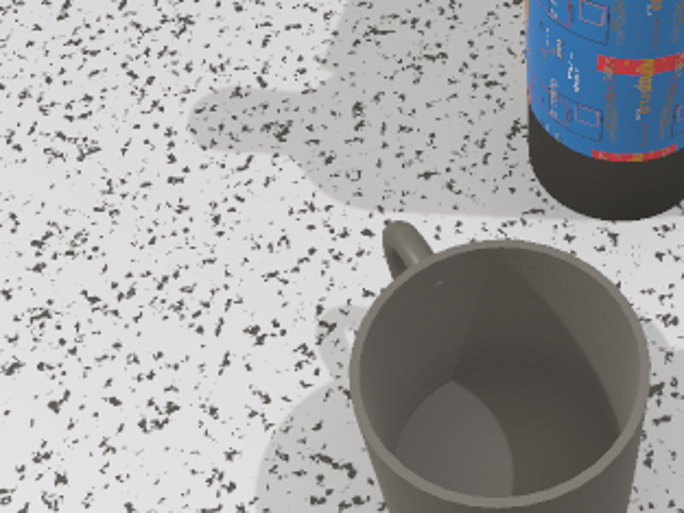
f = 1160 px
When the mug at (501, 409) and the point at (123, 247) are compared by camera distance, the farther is the point at (123, 247).
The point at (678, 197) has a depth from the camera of eighteen inches.
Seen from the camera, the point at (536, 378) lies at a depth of seventeen inches.
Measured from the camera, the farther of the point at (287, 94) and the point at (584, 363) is the point at (287, 94).
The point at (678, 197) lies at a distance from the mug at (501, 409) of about five inches.
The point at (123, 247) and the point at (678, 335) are nine inches apart.
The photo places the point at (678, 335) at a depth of seventeen inches.
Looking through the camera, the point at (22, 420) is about eighteen inches away.
